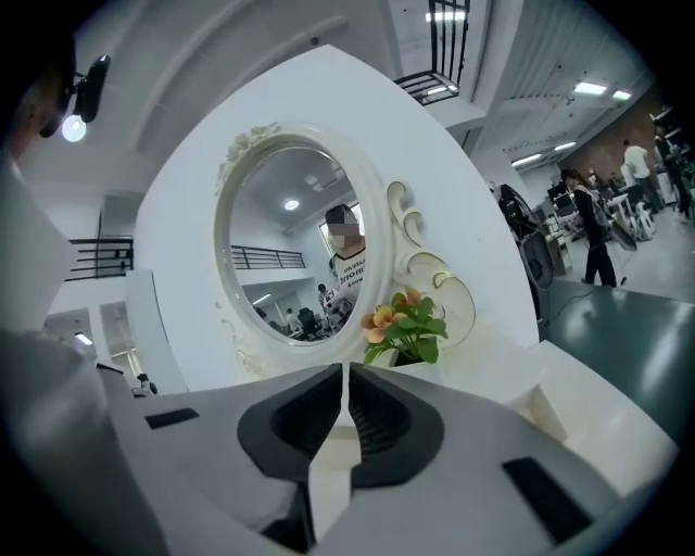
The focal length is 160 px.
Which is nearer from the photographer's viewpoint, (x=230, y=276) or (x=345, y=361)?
(x=345, y=361)

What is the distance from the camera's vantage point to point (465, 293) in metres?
0.234

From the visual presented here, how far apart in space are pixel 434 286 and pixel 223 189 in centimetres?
63.1

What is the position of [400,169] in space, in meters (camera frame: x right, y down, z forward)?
(0.100, -0.218, 0.275)

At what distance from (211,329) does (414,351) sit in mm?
623

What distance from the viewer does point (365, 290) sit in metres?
0.281

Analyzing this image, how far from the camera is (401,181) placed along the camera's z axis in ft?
0.805

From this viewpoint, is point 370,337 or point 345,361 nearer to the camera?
point 370,337

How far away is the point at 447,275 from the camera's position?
0.795ft

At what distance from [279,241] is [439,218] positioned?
385 mm

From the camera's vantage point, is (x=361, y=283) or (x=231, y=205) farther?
(x=231, y=205)

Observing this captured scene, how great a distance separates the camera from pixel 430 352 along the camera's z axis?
0.527ft

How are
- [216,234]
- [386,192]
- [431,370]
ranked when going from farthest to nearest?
[216,234]
[386,192]
[431,370]

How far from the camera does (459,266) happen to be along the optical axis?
0.264 metres

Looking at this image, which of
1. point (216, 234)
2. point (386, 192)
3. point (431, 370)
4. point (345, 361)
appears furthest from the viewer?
point (216, 234)

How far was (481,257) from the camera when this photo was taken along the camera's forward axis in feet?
0.823

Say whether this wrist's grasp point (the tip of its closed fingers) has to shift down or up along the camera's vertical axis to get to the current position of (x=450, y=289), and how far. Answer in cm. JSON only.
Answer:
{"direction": "up", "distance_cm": 4.0}

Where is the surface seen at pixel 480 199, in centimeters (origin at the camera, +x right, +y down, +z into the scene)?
(25.3, -15.8, 24.4)

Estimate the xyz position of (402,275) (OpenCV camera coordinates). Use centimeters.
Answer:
(8.9, -1.0, 26.5)

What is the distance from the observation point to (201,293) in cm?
45.3

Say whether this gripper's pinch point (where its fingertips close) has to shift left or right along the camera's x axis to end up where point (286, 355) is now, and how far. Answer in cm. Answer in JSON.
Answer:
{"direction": "left", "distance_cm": 14.6}

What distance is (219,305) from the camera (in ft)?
1.406

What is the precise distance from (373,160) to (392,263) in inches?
8.66

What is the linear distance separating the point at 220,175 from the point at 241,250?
25.9 cm

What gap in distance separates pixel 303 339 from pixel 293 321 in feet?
0.169

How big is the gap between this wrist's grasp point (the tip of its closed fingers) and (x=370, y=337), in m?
0.101

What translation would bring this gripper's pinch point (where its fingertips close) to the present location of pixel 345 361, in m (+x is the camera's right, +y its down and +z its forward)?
(0.001, 0.106, 0.200)
